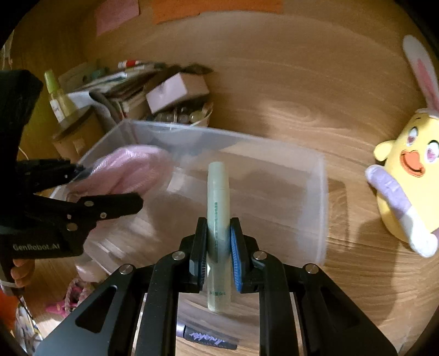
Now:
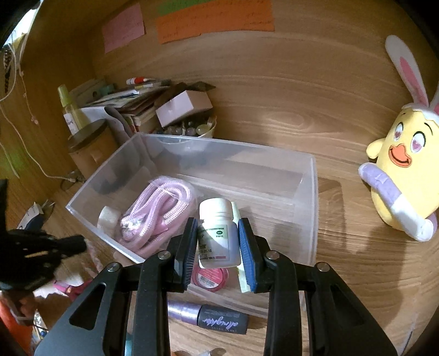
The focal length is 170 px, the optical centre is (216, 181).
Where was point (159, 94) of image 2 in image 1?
[150, 77]
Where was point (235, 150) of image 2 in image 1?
[232, 141]
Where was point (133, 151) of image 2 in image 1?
[120, 139]
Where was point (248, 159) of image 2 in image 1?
[246, 153]
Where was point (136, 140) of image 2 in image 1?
[123, 127]
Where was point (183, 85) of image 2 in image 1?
[177, 67]
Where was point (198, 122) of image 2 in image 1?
[192, 108]
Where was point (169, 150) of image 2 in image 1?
[159, 139]
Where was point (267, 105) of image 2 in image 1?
[269, 93]
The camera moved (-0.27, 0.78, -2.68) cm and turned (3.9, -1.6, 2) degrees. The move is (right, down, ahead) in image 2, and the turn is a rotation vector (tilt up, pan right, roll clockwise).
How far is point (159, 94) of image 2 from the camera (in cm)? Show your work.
Same point in image 1: (150, 77)
Lens distortion: too large to triangulate
Depth: about 25.6 cm
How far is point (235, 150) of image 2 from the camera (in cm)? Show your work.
Same point in image 1: (232, 141)
Lens distortion: small
With the camera's turn undone = (232, 141) rotated by (-3.9, 1.6, -2) degrees = (235, 152)
Parallax in y = 152 - 150 = 2 px, too small to triangulate
Depth: about 19.8 cm
